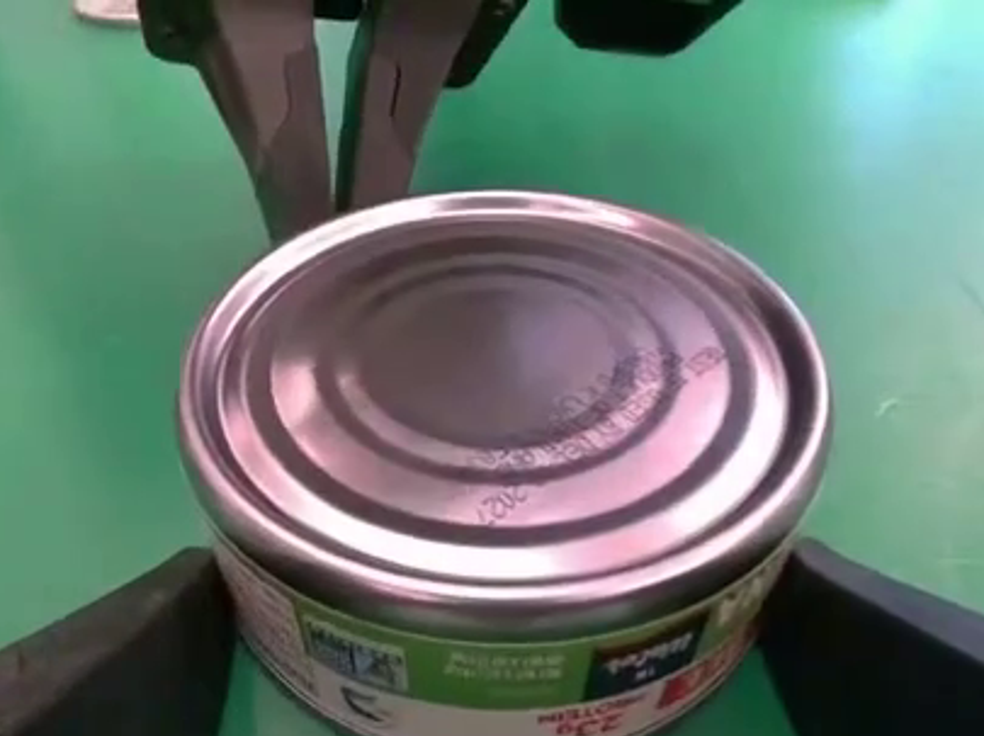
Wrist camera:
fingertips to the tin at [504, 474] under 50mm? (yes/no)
Yes

